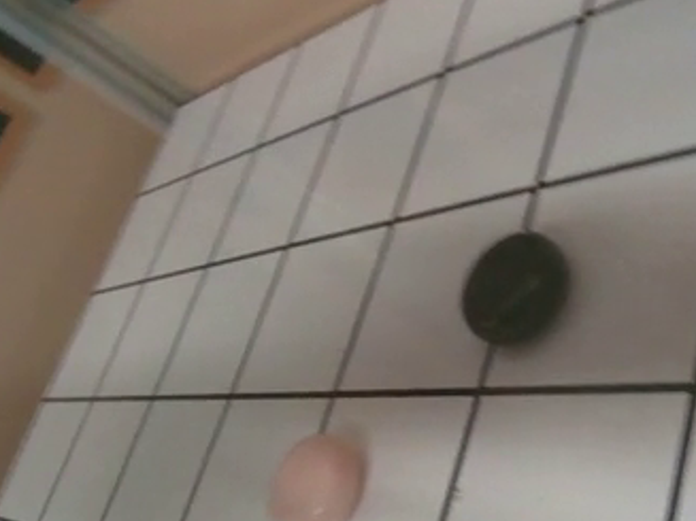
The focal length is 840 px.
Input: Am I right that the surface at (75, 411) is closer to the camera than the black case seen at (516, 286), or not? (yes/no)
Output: No
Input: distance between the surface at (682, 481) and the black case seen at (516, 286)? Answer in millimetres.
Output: The 3D distance between the surface at (682, 481) and the black case seen at (516, 286) comes to 106 mm.
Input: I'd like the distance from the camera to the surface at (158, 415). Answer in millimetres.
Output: Seen from the camera, the surface at (158, 415) lies at a depth of 558 mm.
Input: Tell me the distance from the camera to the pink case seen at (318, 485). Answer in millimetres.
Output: The camera depth at the pink case seen at (318, 485) is 361 mm.
